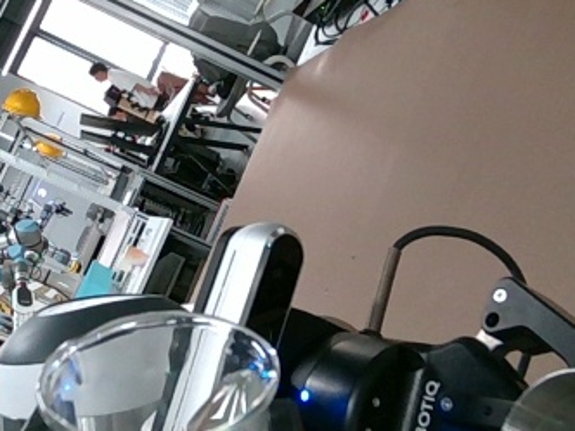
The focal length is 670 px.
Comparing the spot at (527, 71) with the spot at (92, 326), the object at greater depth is the spot at (527, 71).
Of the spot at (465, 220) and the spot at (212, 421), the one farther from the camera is the spot at (465, 220).
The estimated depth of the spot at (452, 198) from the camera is 66 centimetres.
